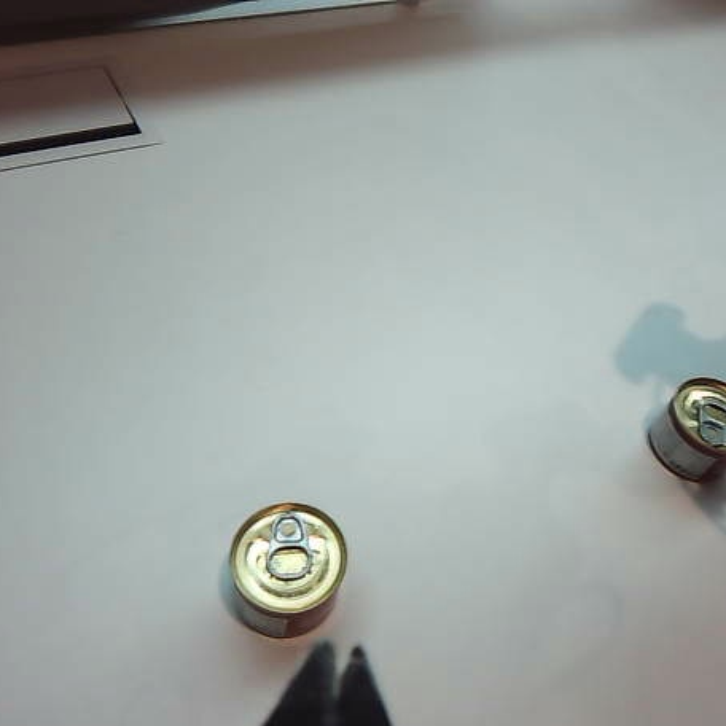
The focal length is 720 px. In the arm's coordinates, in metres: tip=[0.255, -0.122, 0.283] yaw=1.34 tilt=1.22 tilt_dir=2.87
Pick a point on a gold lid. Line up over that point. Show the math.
Gold lid: at (288, 553)
Going straight down, the gripper lands: below the picture
Error right in the picture ≈ -0.020 m
Error up in the picture ≈ 0.122 m
Picture right, in the arm's axes = (cos(yaw), sin(yaw)) = (cos(1.34), sin(1.34)) = (0.229, 0.973)
Picture up, in the arm's axes = (-sin(yaw), cos(yaw)) = (-0.973, 0.229)
Move = error right × picture right + error up × picture up = -0.020 × (0.229, 0.973) + 0.122 × (-0.973, 0.229) = (-0.123, 0.008) m
Goal = tip + move = (0.255, -0.122) + (-0.123, 0.008) = (0.132, -0.114) m
Length of the move = √((-0.123)² + 0.008²) = 0.123 m
Lined up before moving (within 0.02 m)? 0.123 ≥ 0.02, so no
